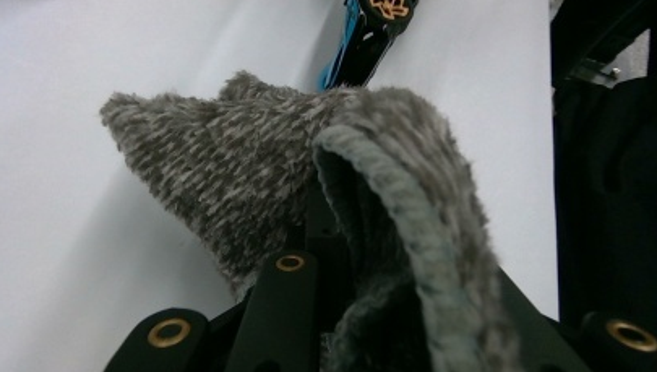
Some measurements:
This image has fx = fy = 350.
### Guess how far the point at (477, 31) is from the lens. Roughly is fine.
9 inches

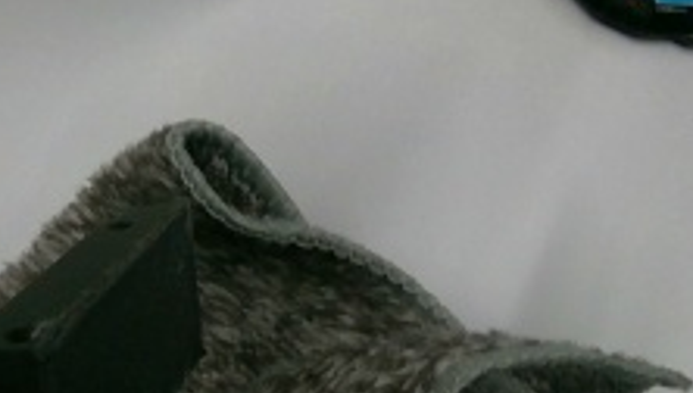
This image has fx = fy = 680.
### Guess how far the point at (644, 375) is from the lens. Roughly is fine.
4 inches

